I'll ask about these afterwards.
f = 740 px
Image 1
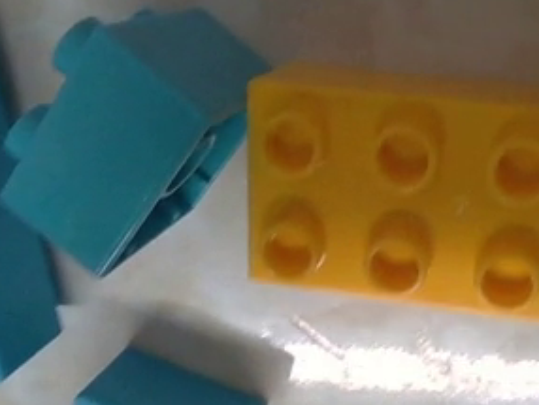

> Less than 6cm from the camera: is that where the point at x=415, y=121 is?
no
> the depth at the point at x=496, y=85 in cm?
roughly 11.0cm
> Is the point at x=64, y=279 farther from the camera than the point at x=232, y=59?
yes
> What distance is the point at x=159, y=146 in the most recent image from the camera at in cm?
roughly 10.2cm
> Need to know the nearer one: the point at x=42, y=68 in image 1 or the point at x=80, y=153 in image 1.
the point at x=80, y=153 in image 1
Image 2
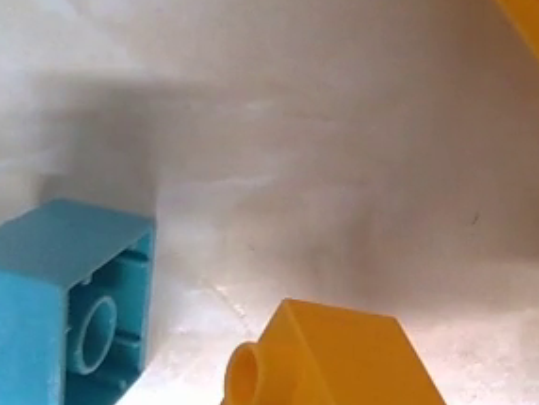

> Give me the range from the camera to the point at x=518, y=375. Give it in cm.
roughly 12.4cm
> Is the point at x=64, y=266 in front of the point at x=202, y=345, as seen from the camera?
yes
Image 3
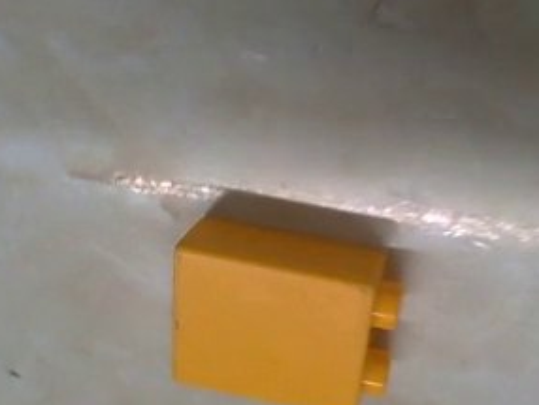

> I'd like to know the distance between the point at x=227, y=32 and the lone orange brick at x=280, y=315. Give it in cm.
roughly 5.3cm
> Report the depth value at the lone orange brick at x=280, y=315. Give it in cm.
roughly 14.0cm
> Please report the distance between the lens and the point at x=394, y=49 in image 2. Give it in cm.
roughly 11.6cm
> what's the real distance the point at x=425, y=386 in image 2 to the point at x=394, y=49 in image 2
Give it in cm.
roughly 5.5cm
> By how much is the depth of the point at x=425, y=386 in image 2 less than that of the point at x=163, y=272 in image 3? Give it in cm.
7.6cm
